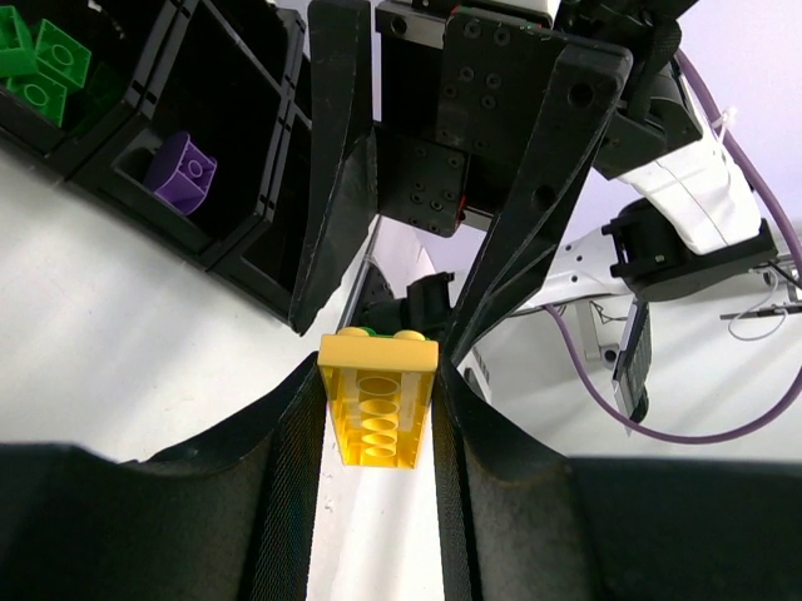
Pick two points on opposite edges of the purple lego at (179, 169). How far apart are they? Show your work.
Real size ~ 4.9 cm
Edge pixels: (157, 153), (207, 190)
Size in pixels = sqrt((207 - 157)**2 + (190 - 153)**2) = 62 px
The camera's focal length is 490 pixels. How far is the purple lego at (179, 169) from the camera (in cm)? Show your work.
Depth = focal length * real size / size in pixels = 490 * 4.9 / 62 = 38.7 cm
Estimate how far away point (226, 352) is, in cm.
44.2
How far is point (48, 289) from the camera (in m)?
0.31
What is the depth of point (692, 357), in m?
1.16
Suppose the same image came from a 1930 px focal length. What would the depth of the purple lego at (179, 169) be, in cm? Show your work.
Depth = focal length * real size / size in pixels = 1930 * 4.9 / 62 = 152.5 cm
